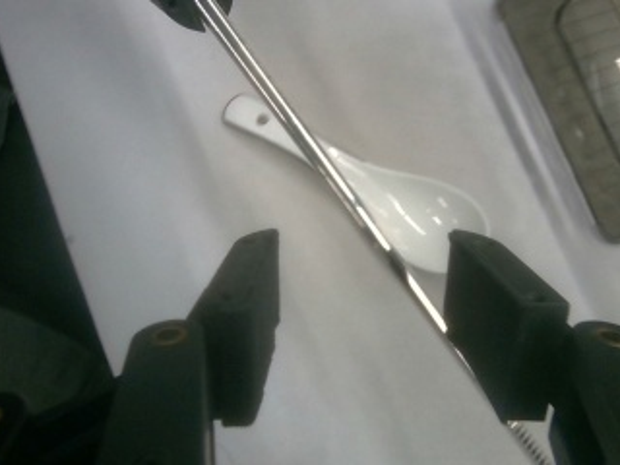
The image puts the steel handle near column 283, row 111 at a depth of 204 mm.
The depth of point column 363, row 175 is 194 mm.
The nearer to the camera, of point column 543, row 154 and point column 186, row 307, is point column 186, row 307.
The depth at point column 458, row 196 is 191 mm.
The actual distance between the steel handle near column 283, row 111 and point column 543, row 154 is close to 138 mm.
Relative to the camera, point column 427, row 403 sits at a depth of 193 mm.
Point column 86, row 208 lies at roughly 188 mm from the camera.
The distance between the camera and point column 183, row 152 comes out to 197 mm.
